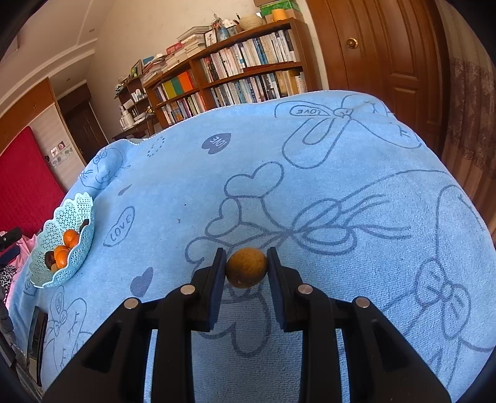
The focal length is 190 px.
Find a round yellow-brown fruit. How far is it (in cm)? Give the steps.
Location: (246, 268)
Opposite edges: (237, 250), (256, 285)
Span in the image = sqrt((256 - 237)^2 + (285 - 250)^2) = 40 px
Real span ≈ 2.5 cm
Depth = focal length * real span / span in the image = 190 * 2.5 / 40 = 11.9 cm
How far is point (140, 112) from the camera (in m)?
2.03
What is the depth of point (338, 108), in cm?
32.1
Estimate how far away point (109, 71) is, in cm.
203.9
